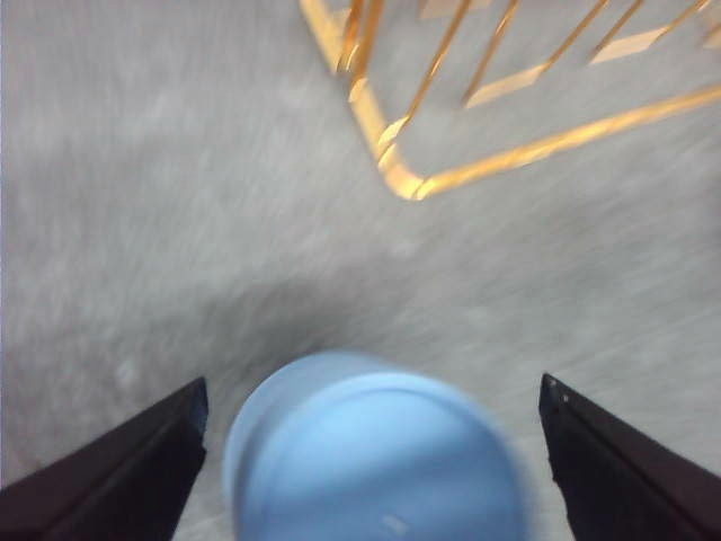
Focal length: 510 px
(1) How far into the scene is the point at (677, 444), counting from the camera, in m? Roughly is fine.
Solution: Maybe 0.23m.
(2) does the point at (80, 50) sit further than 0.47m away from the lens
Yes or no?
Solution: No.
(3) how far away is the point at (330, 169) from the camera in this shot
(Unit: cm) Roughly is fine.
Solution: Depth: 24cm.
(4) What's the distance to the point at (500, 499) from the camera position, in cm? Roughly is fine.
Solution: Maybe 10cm.
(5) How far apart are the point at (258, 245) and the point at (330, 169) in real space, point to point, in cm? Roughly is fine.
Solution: About 5cm, straight-line.
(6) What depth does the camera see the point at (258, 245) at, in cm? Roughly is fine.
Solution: Close to 22cm.
